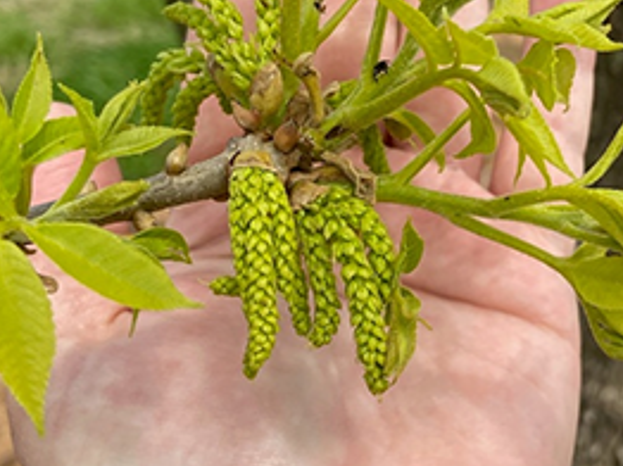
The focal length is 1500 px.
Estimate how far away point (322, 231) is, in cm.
26.6
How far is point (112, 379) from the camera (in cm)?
34.6
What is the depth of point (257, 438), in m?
0.347
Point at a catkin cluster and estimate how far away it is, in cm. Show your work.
Location: (310, 267)
Endpoints: (231, 172), (388, 383)
Span in the image = √((388 − 231)² + (383 − 172)²) = 263 px
Physical span ≈ 4.5 cm
Depth = focal length × physical span / span in the image = 1500 × 4.5 / 263 = 25.7 cm
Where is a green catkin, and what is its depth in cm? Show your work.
Location: (255, 260)
Endpoints: (248, 167), (255, 376)
Span in the image = √((255 − 248)² + (376 − 167)²) = 209 px
Physical span ≈ 3.5 cm
Depth = focal length × physical span / span in the image = 1500 × 3.5 / 209 = 25.1 cm
